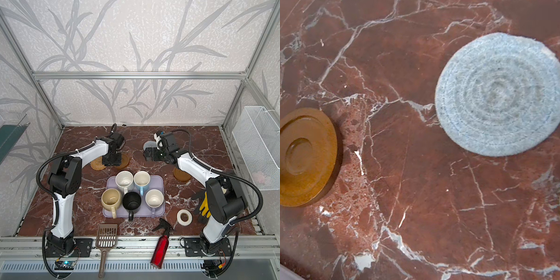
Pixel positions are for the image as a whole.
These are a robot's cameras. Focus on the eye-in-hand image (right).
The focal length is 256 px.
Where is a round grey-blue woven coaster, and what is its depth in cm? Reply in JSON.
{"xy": [501, 92], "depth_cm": 22.2}
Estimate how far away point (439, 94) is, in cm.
24.4
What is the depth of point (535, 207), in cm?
19.6
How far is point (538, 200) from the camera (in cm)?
19.7
